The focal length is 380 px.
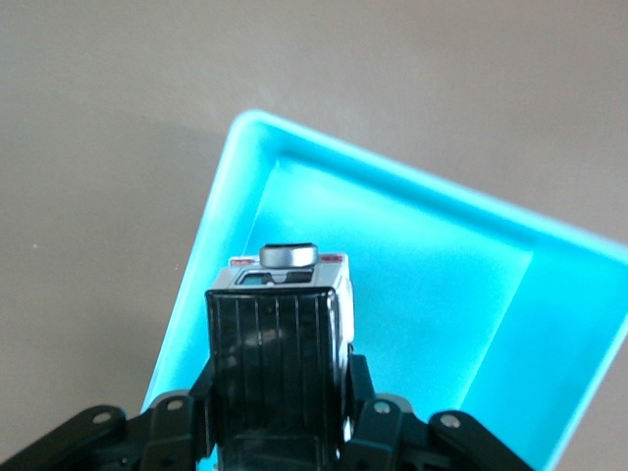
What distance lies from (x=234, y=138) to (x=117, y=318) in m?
0.207

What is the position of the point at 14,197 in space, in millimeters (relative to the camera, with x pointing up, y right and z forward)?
(33, -253, 315)

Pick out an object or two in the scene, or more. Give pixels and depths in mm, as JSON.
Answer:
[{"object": "grey spare wheel", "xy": [288, 254], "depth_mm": 144}, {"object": "white jeep toy", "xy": [294, 324], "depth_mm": 122}]

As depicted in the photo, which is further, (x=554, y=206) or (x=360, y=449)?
(x=554, y=206)

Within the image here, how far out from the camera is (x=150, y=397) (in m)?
0.245

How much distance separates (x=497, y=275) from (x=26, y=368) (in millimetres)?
416

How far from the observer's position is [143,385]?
1.100ft

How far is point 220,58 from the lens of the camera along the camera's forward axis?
291 millimetres

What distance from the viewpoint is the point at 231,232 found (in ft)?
0.881

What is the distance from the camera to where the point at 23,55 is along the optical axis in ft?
0.976

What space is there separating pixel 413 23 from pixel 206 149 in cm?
18.4

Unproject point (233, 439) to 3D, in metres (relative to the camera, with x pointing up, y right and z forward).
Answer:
(-0.068, -0.028, 0.126)

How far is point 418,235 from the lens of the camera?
30.1 centimetres

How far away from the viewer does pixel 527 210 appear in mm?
296

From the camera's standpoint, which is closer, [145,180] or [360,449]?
[360,449]

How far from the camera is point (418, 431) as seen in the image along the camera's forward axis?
0.360 feet

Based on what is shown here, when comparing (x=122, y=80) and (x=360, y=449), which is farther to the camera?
(x=122, y=80)

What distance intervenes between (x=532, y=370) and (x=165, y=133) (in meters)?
0.319
